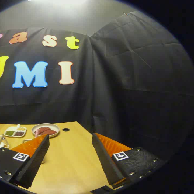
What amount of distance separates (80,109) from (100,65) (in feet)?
2.064

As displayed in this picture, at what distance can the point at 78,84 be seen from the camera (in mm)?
826

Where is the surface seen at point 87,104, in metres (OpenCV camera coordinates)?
(-0.096, 0.090, 0.867)

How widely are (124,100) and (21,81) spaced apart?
36.99 inches

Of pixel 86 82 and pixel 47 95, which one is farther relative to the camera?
pixel 86 82

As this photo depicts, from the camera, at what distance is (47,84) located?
24.80 inches

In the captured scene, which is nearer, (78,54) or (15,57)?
(15,57)

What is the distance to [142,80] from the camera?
0.751 m

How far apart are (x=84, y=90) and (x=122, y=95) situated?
380mm

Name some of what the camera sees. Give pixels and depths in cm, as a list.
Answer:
- wooden counter (70, 158): 23.3 cm

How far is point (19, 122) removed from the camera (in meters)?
0.455

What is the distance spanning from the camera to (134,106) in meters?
0.792

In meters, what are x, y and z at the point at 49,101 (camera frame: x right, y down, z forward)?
(-0.379, 0.040, 0.640)

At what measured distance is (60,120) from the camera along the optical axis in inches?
27.14

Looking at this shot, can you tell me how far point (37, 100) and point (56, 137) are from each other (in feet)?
1.294

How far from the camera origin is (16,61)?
0.432 m

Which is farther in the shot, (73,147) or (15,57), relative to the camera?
(15,57)

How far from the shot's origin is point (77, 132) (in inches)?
18.15
